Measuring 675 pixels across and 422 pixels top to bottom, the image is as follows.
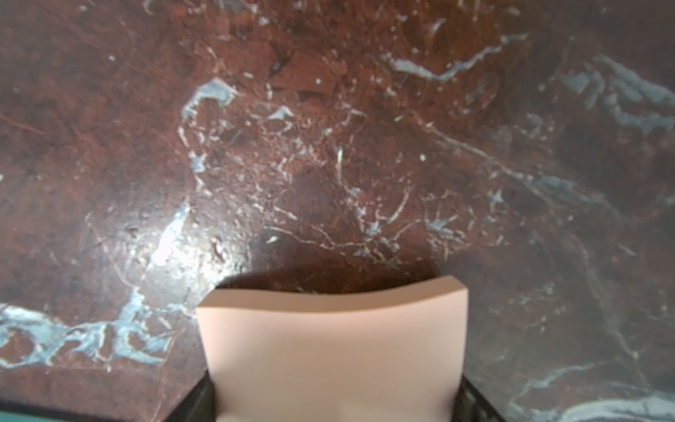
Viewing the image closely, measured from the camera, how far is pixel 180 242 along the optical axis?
91 millimetres

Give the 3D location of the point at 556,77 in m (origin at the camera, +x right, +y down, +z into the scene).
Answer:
(0.061, -0.035, 0.085)

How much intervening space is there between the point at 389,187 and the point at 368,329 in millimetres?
38

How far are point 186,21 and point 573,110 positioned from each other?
111mm

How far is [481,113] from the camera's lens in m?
0.086

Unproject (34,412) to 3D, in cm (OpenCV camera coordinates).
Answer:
(-10.4, 6.4, 9.8)

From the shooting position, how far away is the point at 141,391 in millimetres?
98

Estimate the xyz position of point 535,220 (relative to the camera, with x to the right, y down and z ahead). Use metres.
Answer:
(0.059, 0.003, 0.091)

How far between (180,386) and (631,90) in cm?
16.0

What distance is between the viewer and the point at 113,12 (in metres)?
0.082

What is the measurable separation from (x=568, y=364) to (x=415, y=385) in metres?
0.054

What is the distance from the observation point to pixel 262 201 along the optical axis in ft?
0.292

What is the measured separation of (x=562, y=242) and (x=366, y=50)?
0.079 metres

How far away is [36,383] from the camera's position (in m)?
0.097

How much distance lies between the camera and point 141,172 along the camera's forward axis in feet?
0.287

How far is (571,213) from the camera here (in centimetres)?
9.0

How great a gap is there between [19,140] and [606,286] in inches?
7.17

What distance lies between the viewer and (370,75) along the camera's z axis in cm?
8.5
